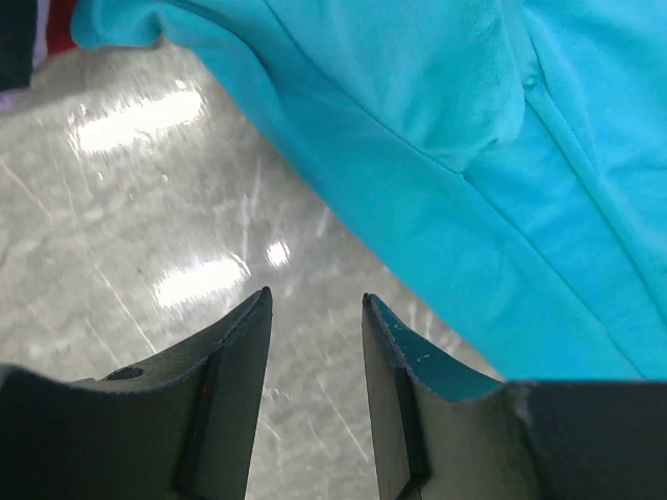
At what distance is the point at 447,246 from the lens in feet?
0.859

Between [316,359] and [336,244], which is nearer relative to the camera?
[336,244]

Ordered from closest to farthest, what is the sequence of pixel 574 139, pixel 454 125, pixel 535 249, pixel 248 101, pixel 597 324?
pixel 248 101 → pixel 454 125 → pixel 574 139 → pixel 535 249 → pixel 597 324

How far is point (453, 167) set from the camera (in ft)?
0.800

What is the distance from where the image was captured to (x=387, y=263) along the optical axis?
26.2 centimetres

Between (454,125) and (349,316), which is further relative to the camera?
(349,316)

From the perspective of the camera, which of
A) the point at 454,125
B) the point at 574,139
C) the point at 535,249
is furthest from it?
the point at 535,249

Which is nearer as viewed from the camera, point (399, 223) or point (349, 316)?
point (399, 223)

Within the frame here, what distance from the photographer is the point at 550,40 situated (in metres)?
0.236

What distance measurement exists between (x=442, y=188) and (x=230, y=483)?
20.2 centimetres

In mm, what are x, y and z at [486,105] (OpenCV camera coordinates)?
(87, -83, 229)

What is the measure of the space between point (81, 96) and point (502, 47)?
0.725ft

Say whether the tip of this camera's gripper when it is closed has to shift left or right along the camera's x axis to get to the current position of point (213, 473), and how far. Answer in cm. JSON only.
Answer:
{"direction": "left", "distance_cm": 1.8}

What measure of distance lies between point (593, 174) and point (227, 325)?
264 millimetres

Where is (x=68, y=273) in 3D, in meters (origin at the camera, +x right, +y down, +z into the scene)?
(-0.147, 0.012, 0.225)

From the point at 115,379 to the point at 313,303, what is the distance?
0.654ft

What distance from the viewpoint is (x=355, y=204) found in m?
0.243

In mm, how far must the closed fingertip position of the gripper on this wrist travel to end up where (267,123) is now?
114

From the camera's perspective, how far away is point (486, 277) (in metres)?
0.276

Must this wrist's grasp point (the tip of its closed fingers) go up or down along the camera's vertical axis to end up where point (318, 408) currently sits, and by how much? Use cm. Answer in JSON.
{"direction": "down", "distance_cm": 9.6}

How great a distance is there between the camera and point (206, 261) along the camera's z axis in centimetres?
24.1

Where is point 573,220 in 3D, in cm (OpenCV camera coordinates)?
(16.5, -2.2, 27.6)

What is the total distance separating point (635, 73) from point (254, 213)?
255 millimetres

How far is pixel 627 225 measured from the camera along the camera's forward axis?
0.970 feet

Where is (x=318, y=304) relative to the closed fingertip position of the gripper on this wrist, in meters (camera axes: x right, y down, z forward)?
(-0.003, 0.016, 0.118)

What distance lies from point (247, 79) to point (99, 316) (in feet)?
0.522

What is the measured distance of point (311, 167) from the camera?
0.230m
